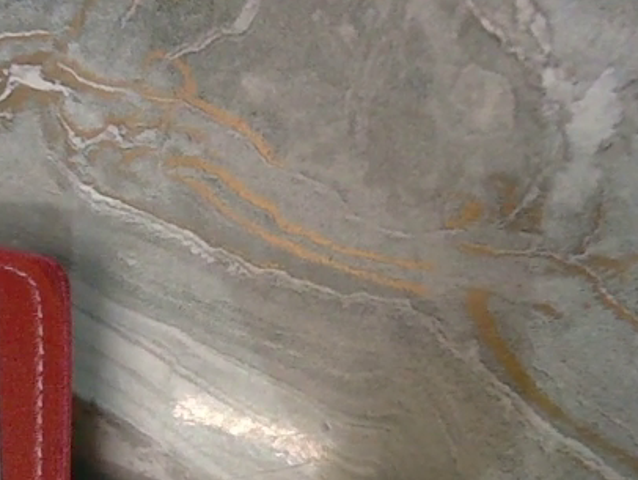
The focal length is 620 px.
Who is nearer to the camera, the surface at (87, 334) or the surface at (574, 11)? surface at (574, 11)
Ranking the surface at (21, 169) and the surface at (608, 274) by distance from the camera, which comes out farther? surface at (21, 169)
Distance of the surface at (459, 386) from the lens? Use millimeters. 85
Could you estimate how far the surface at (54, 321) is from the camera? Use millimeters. 95
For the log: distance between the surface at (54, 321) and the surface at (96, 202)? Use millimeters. 20
